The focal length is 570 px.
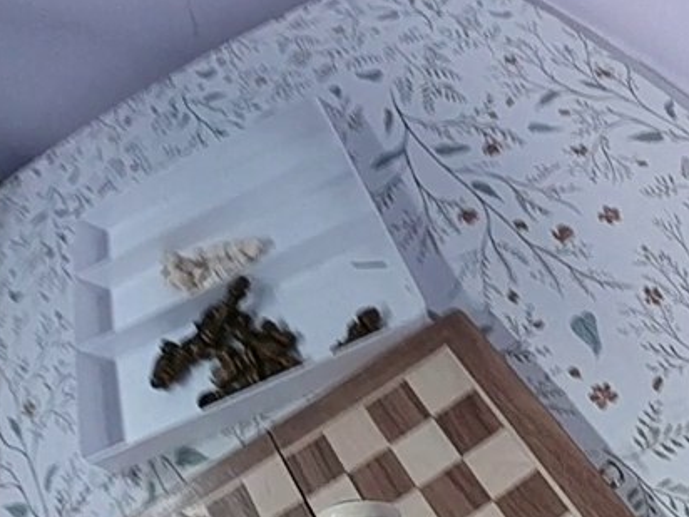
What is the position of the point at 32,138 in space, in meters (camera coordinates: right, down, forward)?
(-0.454, -0.179, 0.737)

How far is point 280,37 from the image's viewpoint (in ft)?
2.205

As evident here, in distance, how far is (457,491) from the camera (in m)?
0.288

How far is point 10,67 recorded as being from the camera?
0.657 metres

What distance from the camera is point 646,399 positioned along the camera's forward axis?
0.307m

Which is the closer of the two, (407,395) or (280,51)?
(407,395)

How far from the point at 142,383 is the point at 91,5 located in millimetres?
520

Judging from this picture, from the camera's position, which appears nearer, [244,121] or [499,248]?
[499,248]

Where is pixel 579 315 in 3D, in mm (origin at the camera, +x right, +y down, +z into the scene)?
(155, 37, 353)

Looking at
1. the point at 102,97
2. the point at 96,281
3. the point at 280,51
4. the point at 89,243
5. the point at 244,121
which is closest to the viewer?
the point at 96,281

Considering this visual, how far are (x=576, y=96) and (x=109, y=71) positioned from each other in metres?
0.604

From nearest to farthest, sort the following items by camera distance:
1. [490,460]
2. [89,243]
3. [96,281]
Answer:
[490,460] → [96,281] → [89,243]

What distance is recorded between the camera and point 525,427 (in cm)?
29.8

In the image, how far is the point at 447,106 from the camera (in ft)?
1.665

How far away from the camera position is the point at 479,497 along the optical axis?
0.928 feet

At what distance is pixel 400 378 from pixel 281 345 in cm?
9.8

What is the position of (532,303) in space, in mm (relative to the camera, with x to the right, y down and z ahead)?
(126, 30, 369)

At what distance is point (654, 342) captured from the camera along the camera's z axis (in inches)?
12.82

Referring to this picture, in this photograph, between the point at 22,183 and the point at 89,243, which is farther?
the point at 22,183

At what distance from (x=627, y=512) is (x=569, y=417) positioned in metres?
0.075

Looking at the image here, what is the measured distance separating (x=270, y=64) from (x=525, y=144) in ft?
1.081

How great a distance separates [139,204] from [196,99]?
17.5 cm

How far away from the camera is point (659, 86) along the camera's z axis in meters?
0.451
